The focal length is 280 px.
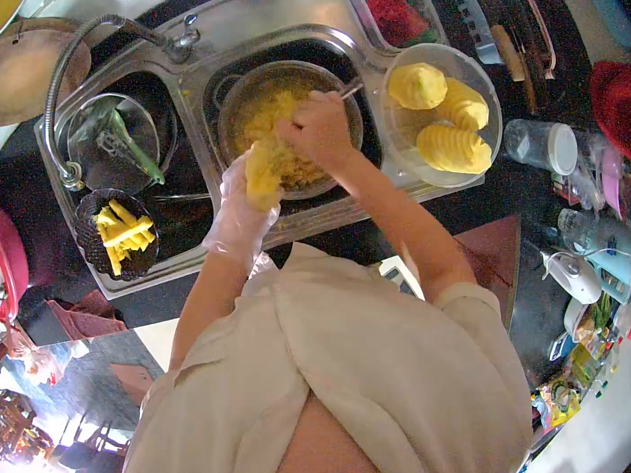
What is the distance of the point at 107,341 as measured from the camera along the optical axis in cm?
144.8

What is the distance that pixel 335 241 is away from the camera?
1.664 ft

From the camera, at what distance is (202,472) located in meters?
0.129

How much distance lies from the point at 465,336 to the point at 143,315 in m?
0.625

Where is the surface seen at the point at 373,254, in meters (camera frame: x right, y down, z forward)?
(0.107, 0.031, 0.505)

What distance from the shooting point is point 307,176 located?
1.895 feet

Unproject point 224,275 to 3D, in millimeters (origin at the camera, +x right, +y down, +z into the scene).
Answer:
(-118, 51, 346)

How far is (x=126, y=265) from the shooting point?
492 millimetres

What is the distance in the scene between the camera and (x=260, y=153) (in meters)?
0.383

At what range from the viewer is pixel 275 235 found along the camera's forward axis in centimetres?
49.6

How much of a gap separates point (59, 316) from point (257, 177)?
2.351 ft

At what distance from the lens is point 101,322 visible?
20.37 inches

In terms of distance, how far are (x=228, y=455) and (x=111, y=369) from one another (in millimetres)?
2334

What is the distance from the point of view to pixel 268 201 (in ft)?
1.250

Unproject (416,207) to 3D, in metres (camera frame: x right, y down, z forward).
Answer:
(0.146, -0.043, 0.379)

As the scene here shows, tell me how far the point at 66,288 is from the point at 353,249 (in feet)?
2.318
